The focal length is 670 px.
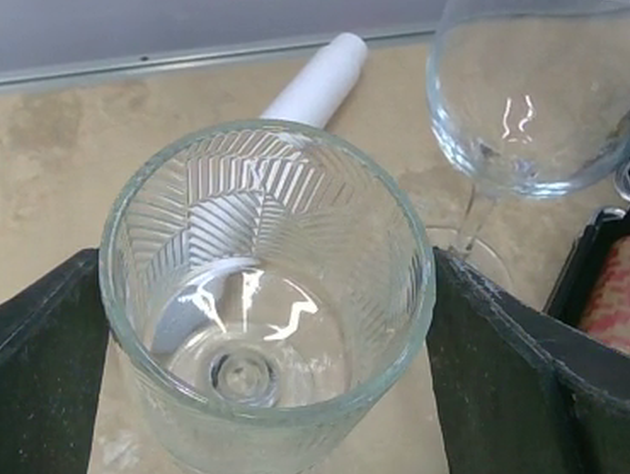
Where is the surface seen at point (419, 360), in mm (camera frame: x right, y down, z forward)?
(48, 57, 322)

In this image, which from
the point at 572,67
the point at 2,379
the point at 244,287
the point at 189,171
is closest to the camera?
the point at 2,379

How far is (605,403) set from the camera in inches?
2.84

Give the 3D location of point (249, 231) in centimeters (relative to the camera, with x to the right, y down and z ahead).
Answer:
(-1.6, -0.2, 16.6)

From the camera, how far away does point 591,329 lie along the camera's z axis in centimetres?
29.2

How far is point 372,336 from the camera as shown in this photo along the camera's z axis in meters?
0.161

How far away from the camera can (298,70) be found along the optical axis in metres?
0.426

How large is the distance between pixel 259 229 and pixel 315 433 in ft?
0.188

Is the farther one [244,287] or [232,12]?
[232,12]

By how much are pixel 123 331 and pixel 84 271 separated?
0.63 inches

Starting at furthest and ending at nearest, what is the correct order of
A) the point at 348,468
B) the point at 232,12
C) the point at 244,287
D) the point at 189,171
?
the point at 232,12 → the point at 348,468 → the point at 244,287 → the point at 189,171

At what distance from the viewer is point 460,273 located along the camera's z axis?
129 mm

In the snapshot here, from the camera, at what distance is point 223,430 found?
4.85 inches

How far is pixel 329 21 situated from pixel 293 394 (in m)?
0.375

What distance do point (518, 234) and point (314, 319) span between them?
22.2cm

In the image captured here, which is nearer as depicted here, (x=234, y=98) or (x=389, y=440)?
(x=389, y=440)

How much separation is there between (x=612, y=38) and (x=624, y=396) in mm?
140

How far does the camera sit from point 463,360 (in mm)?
123

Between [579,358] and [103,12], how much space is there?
425mm

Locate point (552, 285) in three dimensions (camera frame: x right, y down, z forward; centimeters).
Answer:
(12.1, 2.4, 35.1)

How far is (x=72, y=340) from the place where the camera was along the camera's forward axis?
116 millimetres

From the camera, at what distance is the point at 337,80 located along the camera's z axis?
1.284 feet
